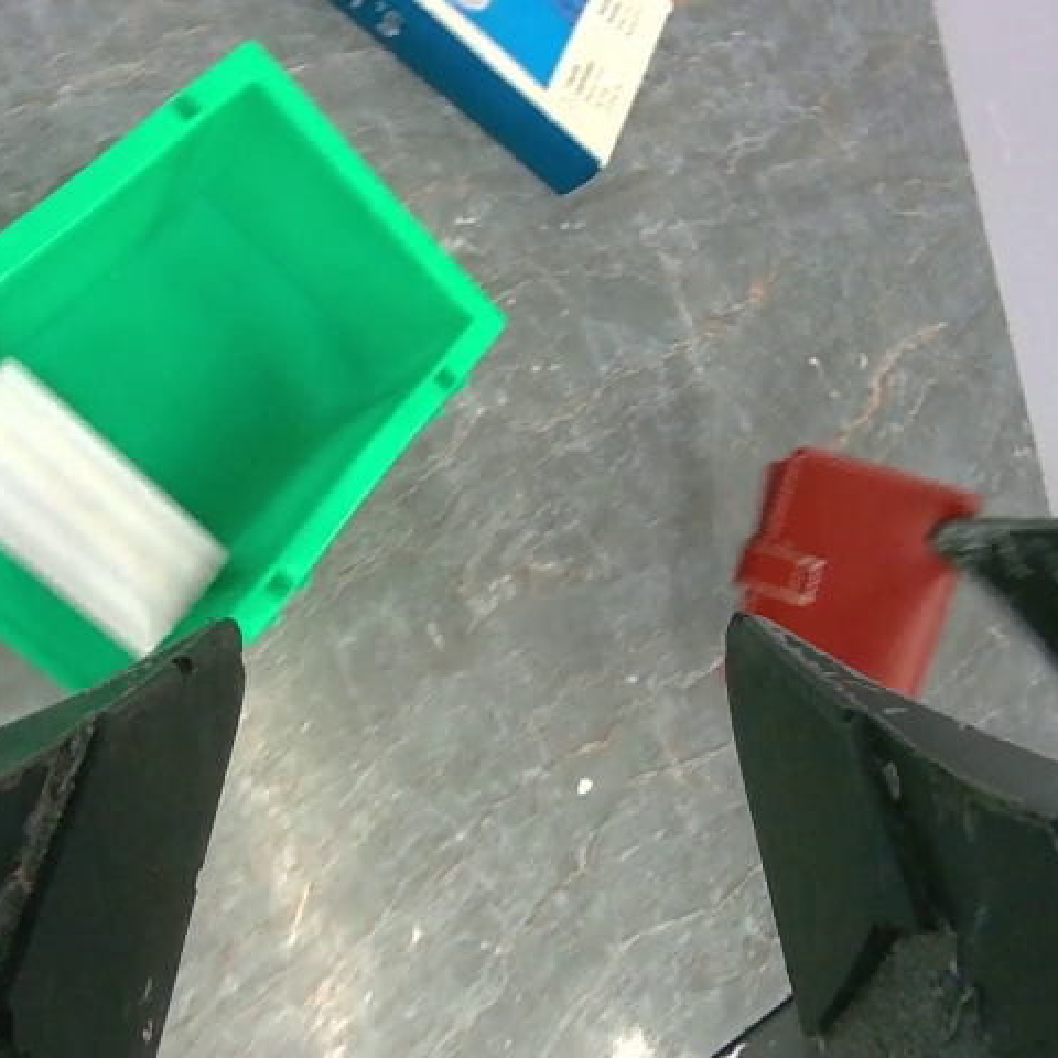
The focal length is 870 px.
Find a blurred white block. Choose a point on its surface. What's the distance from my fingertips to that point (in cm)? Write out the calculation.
Where the fingertips would meet: at (481, 645), depth ≈ 14.9 cm
Blurred white block: at (62, 508), depth ≈ 24.4 cm
Forward = object depth - fingertip depth = 24.4 - 14.9 = 9.5 cm
Right of the fingertips ≈ -12.0 cm
Down from the fingertips ≈ -2.6 cm
Straight-line distance = √(forward² + right² + down²) = √(9.5² + (-12.0)² + (-2.6)²) = 15.5 cm
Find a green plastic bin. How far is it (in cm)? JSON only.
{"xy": [371, 221], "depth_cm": 28.6}
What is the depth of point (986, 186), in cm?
64.7
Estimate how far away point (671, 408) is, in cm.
44.8
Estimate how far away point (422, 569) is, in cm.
36.4
